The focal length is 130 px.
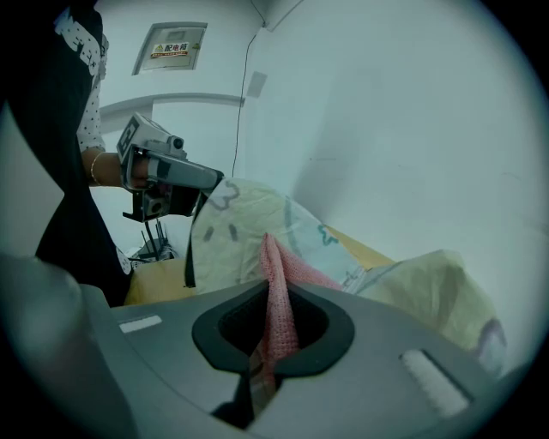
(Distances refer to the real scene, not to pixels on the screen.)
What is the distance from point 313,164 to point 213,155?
72.6cm

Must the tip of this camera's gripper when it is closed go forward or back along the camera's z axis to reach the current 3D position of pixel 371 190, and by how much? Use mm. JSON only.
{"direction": "forward", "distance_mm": 219}

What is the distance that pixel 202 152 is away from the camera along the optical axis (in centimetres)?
78.8

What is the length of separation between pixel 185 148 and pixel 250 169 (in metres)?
0.502

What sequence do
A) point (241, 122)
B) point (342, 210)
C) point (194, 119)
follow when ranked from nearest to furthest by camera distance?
1. point (342, 210)
2. point (194, 119)
3. point (241, 122)

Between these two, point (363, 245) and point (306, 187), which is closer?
point (363, 245)

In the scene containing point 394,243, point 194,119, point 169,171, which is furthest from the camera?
point 194,119

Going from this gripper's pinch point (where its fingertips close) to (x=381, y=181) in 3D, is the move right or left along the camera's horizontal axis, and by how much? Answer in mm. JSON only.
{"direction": "right", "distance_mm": 300}

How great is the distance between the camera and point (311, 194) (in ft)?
1.733

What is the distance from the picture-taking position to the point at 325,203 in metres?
0.480

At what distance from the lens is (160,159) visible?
11.7 cm

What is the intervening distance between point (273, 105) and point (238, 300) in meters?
0.886

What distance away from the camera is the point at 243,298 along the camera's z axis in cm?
7.4

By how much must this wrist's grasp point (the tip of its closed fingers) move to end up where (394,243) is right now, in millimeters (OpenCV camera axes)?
(338, 25, 176)

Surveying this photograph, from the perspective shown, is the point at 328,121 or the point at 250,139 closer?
the point at 328,121

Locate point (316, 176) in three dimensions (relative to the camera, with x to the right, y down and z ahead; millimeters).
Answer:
(163, -158, 493)

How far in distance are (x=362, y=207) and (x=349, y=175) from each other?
0.110 meters

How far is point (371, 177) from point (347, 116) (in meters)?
0.217

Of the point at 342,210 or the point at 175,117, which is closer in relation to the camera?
the point at 342,210

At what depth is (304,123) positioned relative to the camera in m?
0.477

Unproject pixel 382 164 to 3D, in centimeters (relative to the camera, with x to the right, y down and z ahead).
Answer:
(29.2, -14.1, 28.2)

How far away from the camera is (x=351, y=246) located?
366mm

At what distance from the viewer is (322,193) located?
48.4 cm

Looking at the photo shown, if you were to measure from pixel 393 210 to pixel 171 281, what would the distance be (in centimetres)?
54.1

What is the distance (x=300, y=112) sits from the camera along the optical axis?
48.2 cm

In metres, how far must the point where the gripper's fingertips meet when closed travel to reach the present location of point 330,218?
0.425

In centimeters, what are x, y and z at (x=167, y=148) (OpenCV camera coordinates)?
(-16.1, -10.1, 14.9)
